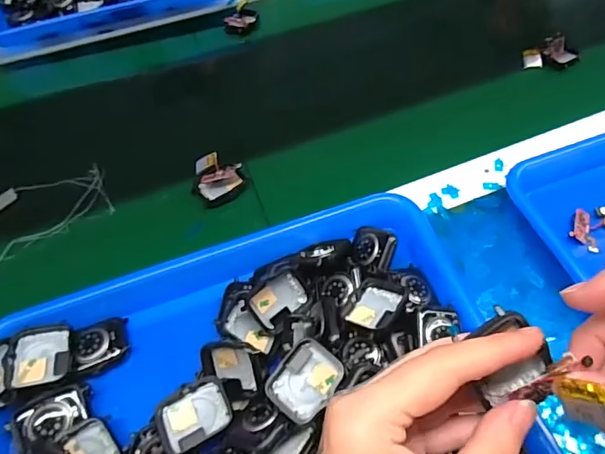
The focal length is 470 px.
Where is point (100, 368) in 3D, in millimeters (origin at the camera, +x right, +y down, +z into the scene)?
(-135, 96, 357)

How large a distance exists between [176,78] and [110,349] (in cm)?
77.0

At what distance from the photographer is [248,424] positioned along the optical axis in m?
0.304

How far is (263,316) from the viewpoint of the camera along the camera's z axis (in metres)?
0.349

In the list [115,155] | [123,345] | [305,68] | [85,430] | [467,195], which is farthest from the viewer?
[305,68]

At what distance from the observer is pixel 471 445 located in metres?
0.187

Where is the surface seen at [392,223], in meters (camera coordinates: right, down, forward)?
(0.075, -0.003, 0.379)

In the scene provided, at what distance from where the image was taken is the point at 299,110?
44.87 inches

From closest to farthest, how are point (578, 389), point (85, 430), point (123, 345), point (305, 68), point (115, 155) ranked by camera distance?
point (578, 389), point (85, 430), point (123, 345), point (115, 155), point (305, 68)

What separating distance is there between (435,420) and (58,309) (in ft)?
0.926

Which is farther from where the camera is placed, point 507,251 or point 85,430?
point 507,251

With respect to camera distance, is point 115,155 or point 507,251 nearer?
point 507,251

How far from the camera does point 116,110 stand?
967 mm

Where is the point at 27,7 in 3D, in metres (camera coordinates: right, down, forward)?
(-0.345, -0.282, 0.645)

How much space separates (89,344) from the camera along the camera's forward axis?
1.195ft

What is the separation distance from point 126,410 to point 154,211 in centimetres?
18.1

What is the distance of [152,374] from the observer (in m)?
0.367

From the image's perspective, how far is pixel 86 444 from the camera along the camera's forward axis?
328 mm

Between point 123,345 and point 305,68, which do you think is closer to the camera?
point 123,345

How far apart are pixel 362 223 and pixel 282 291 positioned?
8.7cm

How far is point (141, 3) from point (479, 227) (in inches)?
19.61

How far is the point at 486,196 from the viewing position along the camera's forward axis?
404 millimetres

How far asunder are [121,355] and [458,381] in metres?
0.264
